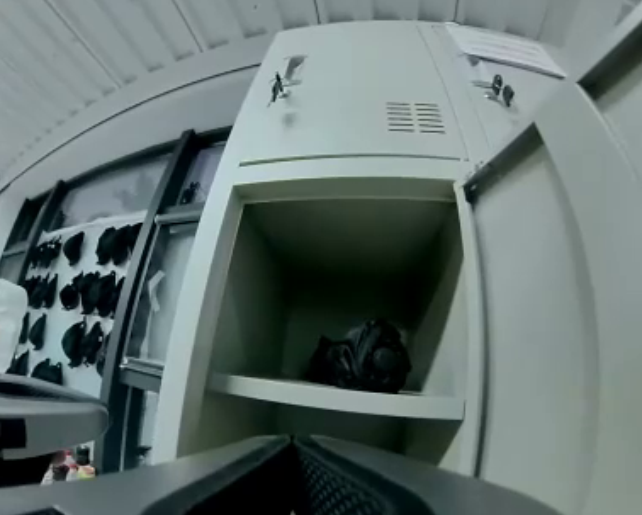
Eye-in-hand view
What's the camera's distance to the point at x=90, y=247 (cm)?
Approximately 141.4 cm

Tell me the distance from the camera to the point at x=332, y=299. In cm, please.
Approximately 57.0 cm

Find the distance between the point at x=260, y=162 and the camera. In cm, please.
Approximately 29.9 cm

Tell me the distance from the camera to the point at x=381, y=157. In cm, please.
Approximately 27.6 cm

